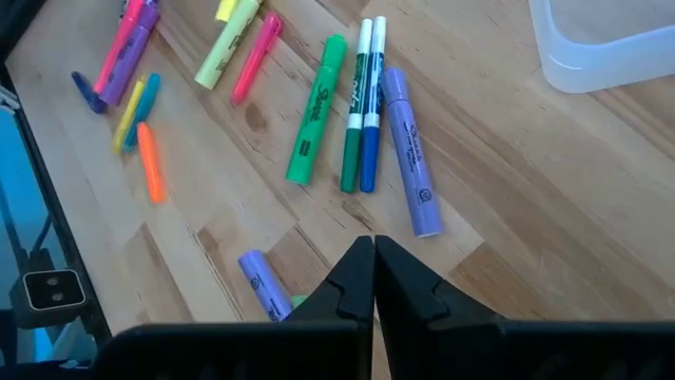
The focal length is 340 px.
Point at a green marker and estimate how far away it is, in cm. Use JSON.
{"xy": [308, 141], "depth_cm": 25.6}
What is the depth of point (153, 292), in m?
0.314
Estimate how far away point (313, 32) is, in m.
0.290
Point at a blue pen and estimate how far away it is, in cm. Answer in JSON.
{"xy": [146, 101], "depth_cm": 35.3}
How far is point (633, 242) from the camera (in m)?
0.180
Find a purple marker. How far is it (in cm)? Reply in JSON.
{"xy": [423, 204], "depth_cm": 21.6}
